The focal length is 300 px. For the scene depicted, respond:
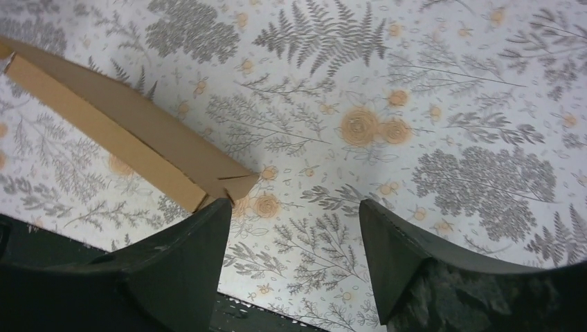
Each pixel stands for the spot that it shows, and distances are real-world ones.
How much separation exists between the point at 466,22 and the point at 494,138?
139 millimetres

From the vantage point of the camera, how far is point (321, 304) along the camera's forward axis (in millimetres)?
344

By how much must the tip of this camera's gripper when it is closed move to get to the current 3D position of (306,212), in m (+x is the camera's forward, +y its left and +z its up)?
(0.200, -0.013, -0.032)

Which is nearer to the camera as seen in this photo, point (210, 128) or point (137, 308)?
point (137, 308)

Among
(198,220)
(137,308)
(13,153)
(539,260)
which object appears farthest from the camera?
(13,153)

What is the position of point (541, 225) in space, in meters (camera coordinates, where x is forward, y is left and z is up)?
(0.328, -0.272, -0.062)

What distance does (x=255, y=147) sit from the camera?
0.36 metres

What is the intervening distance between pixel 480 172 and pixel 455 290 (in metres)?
0.33

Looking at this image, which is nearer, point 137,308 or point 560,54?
point 137,308

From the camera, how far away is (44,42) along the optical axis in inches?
15.15

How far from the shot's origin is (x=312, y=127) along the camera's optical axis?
1.158 ft

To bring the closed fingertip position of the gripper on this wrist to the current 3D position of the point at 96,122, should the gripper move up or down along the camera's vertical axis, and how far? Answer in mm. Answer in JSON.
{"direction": "up", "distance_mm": 55}

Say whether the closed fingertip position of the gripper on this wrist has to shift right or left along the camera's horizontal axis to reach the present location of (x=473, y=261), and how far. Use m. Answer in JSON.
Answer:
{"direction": "right", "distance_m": 0.046}

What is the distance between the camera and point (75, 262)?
0.37 m

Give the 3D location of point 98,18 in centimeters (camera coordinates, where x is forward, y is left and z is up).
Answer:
(38.0, 25.4, 19.4)

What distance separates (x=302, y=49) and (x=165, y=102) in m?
0.18

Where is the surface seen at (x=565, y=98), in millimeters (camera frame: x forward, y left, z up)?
(332, -302, 80)

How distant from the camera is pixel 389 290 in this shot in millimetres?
102

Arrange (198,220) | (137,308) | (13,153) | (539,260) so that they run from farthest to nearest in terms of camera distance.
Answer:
(13,153) → (539,260) → (198,220) → (137,308)

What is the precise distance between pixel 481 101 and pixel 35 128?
0.55m

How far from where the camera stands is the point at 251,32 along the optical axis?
36.4cm

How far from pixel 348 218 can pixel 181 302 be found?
0.28 m

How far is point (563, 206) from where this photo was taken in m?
0.33

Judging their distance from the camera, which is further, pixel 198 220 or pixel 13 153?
pixel 13 153

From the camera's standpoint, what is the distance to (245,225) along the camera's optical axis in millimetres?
355

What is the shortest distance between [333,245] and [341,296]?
5.8 cm

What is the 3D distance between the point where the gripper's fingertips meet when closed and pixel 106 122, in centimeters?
17.1
